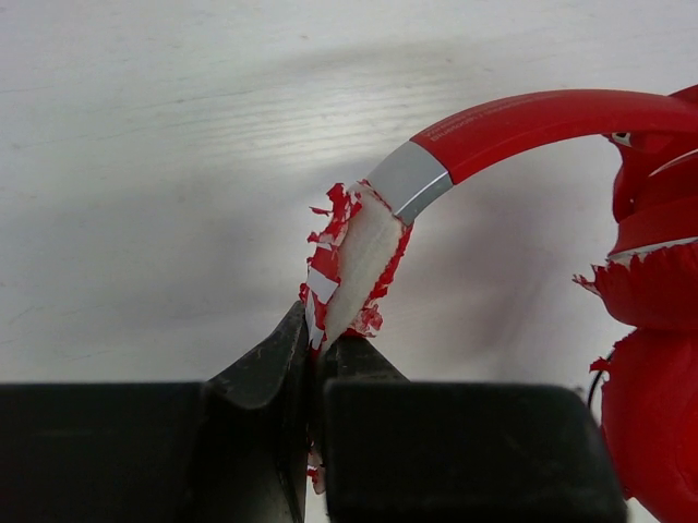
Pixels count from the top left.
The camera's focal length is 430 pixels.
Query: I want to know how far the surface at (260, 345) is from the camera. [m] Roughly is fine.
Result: 0.10 m
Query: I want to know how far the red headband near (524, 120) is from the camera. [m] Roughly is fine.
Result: 0.10 m
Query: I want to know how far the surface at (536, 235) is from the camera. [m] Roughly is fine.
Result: 0.24 m
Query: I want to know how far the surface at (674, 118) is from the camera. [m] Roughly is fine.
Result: 0.10 m
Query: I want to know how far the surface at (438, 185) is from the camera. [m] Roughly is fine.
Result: 0.09 m
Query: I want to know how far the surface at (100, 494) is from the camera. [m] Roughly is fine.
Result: 0.03 m
